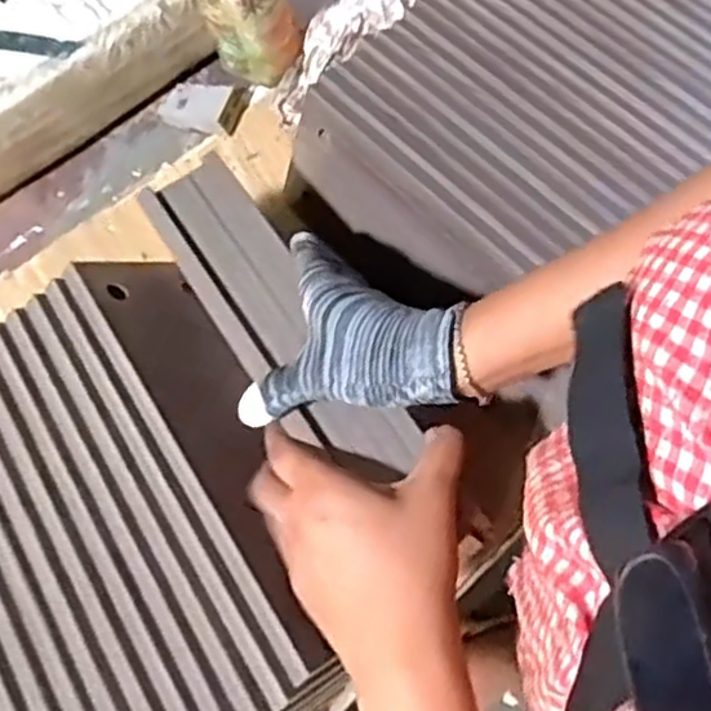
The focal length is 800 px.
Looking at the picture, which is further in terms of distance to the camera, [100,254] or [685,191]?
[100,254]

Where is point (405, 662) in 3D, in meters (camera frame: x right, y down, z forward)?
(0.028, 0.131, 0.406)

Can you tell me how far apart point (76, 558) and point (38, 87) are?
1.117 ft

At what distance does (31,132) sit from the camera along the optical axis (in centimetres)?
66.6

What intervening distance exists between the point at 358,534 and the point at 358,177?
10.39 inches

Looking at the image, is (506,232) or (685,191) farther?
(506,232)

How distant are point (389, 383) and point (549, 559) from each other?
149mm

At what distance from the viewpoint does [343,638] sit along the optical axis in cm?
44.0

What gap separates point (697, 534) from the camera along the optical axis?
228 mm

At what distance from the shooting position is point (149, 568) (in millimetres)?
520

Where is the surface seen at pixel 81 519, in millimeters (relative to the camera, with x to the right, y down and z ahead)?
(-152, 84, 534)

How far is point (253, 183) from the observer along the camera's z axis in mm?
690

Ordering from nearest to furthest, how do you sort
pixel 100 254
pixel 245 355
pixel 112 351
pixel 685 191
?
pixel 685 191
pixel 245 355
pixel 112 351
pixel 100 254

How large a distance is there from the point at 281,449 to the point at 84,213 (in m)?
0.34

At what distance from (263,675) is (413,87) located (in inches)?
14.83

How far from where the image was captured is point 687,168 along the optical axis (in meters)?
0.52

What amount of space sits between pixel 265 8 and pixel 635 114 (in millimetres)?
306

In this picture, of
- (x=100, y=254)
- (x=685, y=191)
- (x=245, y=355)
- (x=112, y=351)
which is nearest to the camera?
(x=685, y=191)

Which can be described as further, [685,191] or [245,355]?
[245,355]

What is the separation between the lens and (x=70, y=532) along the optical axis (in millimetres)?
534

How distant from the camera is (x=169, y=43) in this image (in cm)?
66.7

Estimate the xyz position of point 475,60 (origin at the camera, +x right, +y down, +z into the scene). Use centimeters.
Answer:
(9.0, -22.2, 56.5)

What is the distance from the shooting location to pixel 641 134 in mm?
529
